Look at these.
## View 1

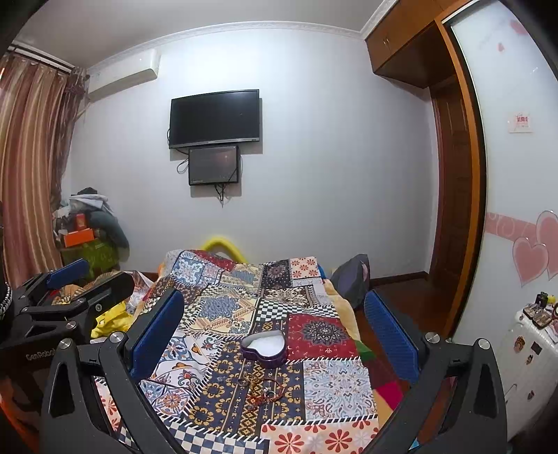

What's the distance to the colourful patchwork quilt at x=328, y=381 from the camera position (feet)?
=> 1.0 feet.
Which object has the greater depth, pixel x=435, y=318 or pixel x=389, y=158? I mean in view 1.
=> Pixel x=389, y=158.
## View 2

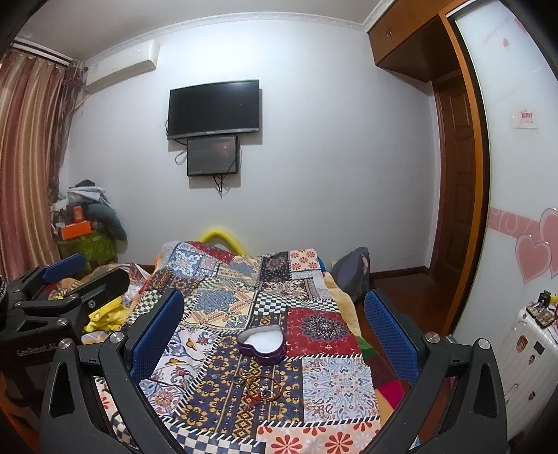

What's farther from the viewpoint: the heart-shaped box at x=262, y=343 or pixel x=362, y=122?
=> Pixel x=362, y=122.
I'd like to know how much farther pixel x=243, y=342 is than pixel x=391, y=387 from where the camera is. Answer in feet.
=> 0.5 feet.
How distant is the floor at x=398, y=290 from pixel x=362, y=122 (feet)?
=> 4.9 feet.
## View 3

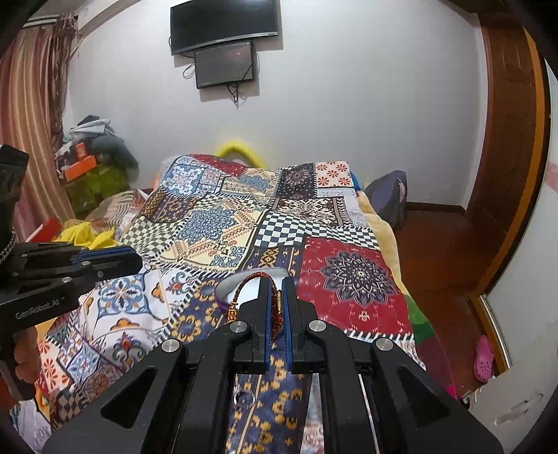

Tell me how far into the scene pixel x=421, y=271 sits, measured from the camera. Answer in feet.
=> 3.4 feet.
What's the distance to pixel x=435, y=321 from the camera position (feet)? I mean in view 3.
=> 2.5 feet.
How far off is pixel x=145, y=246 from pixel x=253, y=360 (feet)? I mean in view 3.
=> 1.3 feet.
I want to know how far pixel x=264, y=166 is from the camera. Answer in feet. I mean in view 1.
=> 5.3 feet.
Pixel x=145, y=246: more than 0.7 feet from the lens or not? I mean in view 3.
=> Yes.
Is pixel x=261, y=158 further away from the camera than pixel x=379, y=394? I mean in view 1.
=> Yes.
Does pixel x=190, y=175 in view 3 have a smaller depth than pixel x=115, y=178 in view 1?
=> Yes.
